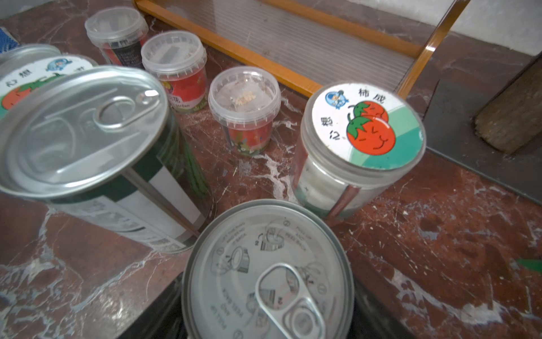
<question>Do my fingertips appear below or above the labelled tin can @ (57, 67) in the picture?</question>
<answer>Below.</answer>
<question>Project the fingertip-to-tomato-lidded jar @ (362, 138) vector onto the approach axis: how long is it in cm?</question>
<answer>Around 6.2 centimeters.</answer>
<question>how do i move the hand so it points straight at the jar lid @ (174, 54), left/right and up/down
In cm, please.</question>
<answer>10.6 centimeters left and 10.1 centimeters up.</answer>
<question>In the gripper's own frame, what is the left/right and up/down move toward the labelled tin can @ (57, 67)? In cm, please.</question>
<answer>17.9 centimeters left and 8.9 centimeters up.</answer>
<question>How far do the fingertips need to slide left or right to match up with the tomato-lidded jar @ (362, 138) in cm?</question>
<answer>6.5 centimeters right.</answer>
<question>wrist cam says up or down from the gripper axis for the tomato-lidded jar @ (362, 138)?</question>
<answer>Up.</answer>
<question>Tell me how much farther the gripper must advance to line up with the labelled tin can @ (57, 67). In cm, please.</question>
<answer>Around 11.8 centimeters.</answer>
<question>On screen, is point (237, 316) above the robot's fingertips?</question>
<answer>No.</answer>
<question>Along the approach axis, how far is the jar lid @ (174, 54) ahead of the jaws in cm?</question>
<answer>Around 18.7 centimeters.</answer>
